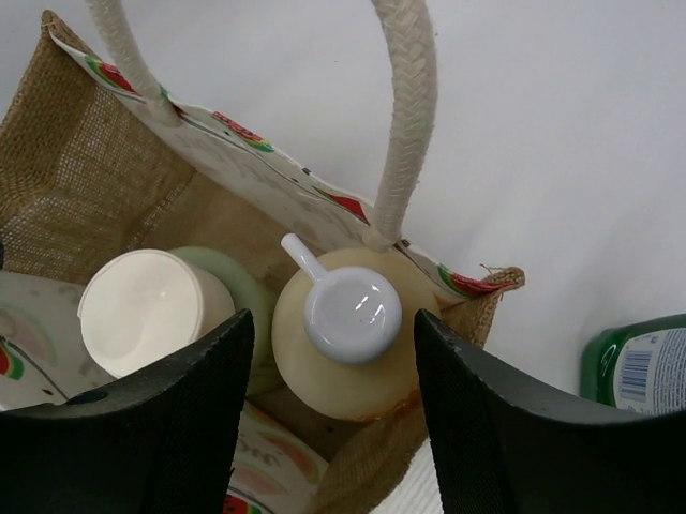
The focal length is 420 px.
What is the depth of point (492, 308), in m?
0.141
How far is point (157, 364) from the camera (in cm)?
9.5
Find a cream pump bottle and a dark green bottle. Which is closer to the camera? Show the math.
Cream pump bottle: at (341, 358), depth ≈ 13.0 cm
Dark green bottle: at (638, 369), depth ≈ 22.9 cm
Compare the depths: 13.0 < 22.9
Closer: cream pump bottle
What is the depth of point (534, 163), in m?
0.317
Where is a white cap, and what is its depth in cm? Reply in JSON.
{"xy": [145, 312], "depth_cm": 14.4}
